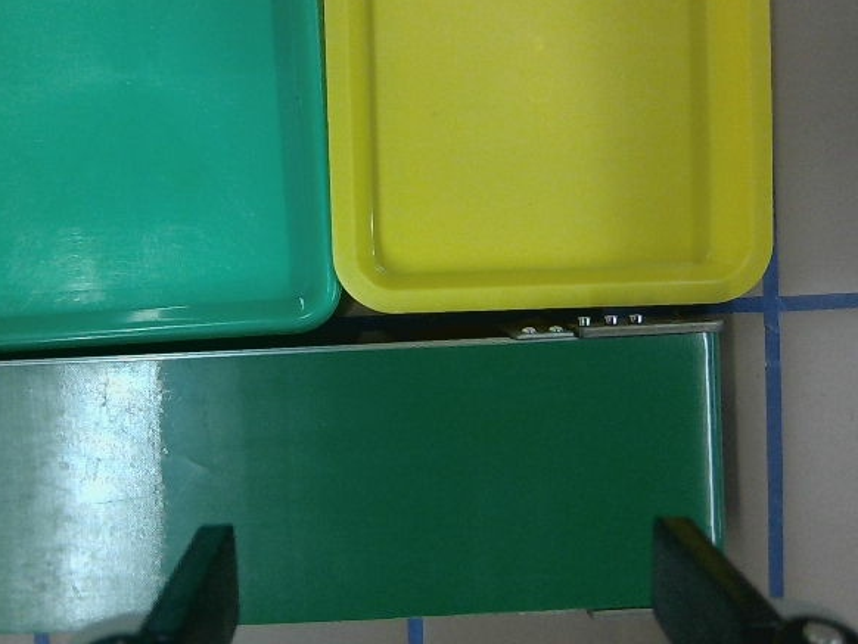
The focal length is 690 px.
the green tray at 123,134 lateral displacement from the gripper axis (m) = 0.182 left
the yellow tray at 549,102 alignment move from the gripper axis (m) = 0.088 right and 0.146 up
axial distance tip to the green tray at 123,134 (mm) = 290
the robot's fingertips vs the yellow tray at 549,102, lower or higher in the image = lower
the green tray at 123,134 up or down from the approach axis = up
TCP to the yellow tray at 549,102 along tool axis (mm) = 292
